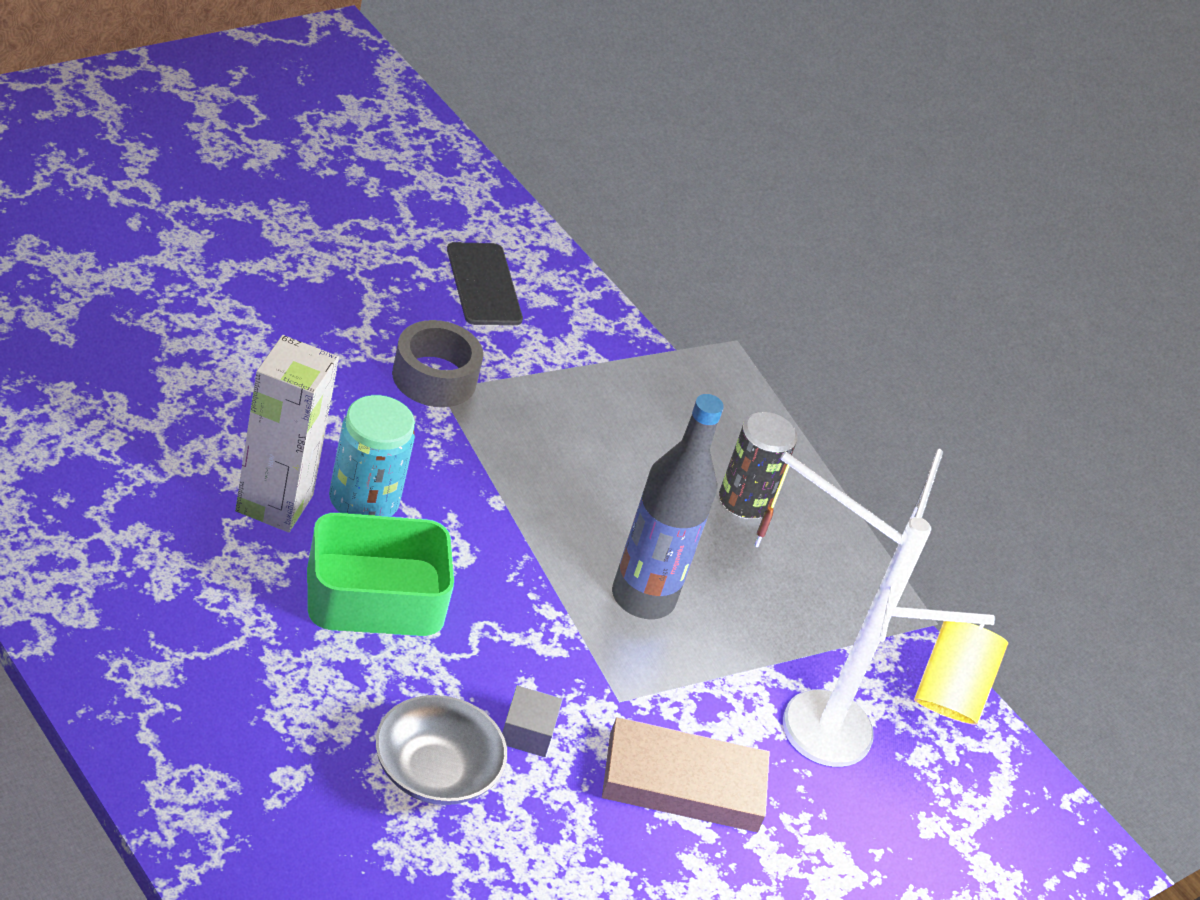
Estimate depth: the box @ <285, 432>. (in cm) 241 cm
At what distance from the camera does the bottle @ <670, 519> appear (cm)? 242 cm
Distance of the surface at <72, 522> from the lens (cm)? 245 cm
Give the depth of the surface at <872, 54> relative to the camera. (in cm) 513 cm
Depth of the bowl @ <440, 749> from the viewer (cm)? 233 cm
From where the camera is, is the surface at <795, 545> the more distant one compared to the surface at <1074, 661>? no
What's the distance from my viewpoint to the surface at <767, 489> (cm)? 265 cm
